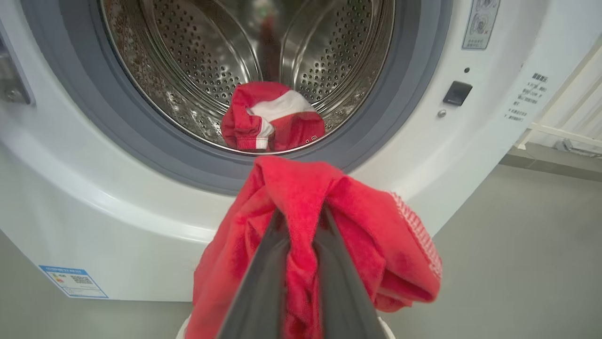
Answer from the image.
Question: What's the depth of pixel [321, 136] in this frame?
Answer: 12.1 in

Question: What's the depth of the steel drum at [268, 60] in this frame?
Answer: 20.2 in

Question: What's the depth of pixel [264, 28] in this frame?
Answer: 18.9 in

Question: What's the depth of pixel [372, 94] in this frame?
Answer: 10.0 in

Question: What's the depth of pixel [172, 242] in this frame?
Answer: 11.7 in

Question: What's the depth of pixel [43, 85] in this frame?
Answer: 7.0 in

